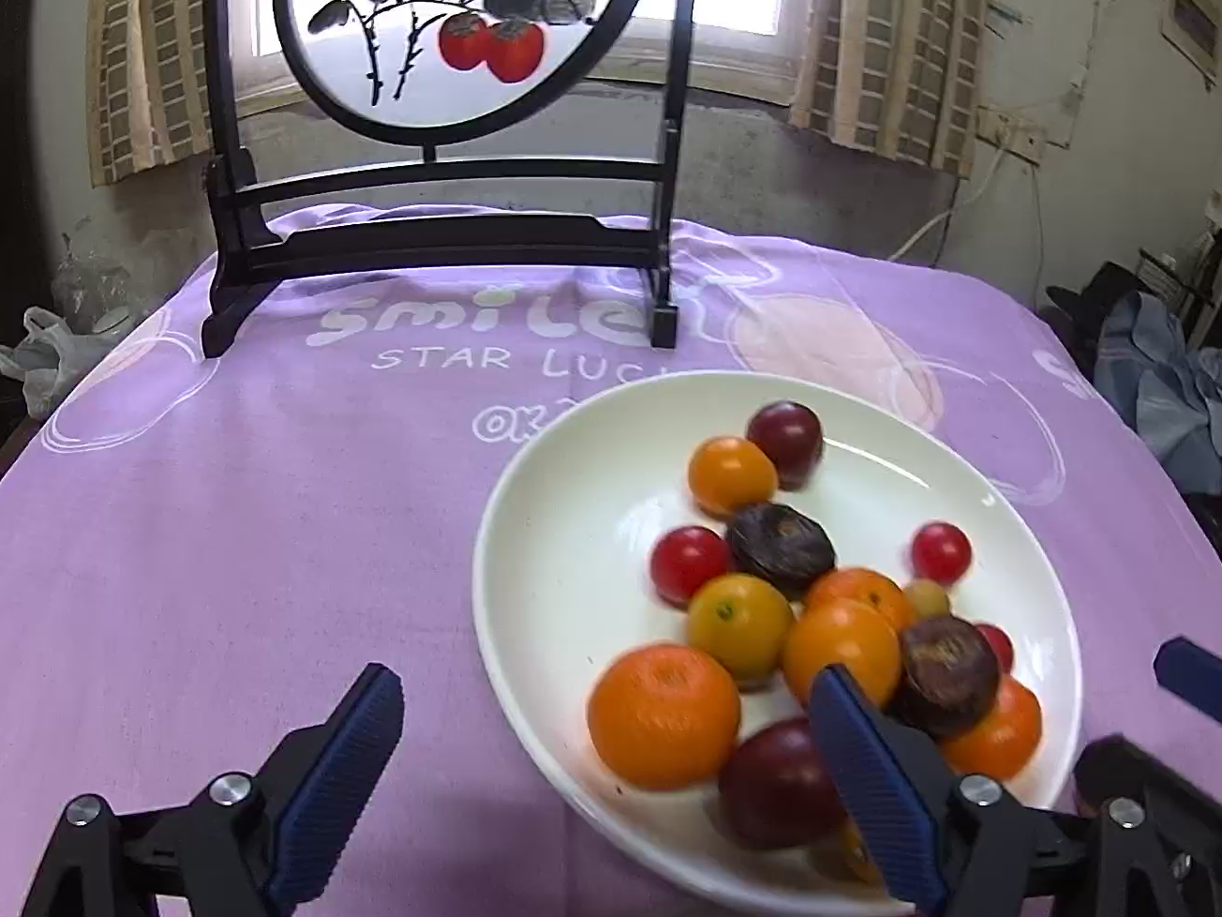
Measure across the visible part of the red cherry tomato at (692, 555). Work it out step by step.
Actual span: about 3.0 cm
Edges: (655, 585), (718, 535)
Span in the image = sqrt((718 - 655)^2 + (585 - 535)^2) = 80 px
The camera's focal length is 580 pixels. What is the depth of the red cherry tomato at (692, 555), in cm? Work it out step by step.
Depth = focal length * actual span / span in the image = 580 * 3.0 / 80 = 21.8 cm
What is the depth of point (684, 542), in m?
0.21
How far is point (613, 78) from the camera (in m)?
0.76
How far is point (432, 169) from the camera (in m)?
0.34
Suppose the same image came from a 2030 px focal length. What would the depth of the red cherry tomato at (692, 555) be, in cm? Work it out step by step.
Depth = focal length * actual span / span in the image = 2030 * 3.0 / 80 = 76.1 cm
